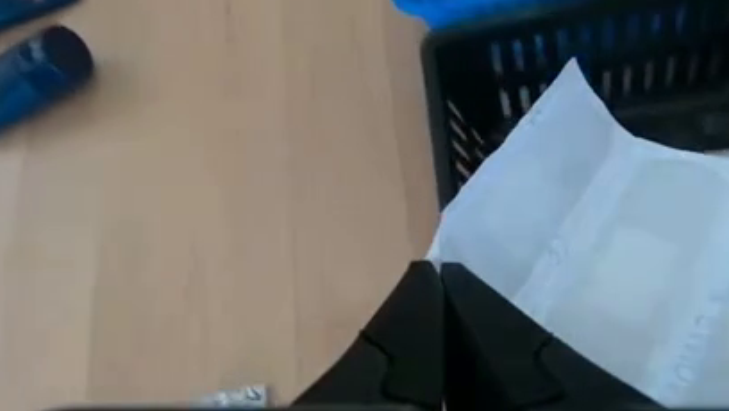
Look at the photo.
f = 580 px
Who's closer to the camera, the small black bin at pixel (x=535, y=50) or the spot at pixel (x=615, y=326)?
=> The spot at pixel (x=615, y=326).
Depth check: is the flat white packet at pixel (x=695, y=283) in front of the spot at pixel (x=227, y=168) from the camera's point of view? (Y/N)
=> Y.
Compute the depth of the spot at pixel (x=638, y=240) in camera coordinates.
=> Approximately 12.7 cm.
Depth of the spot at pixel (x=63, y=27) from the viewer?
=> Approximately 27.9 cm.
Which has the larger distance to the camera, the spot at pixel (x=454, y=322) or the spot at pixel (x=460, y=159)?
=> The spot at pixel (x=460, y=159).
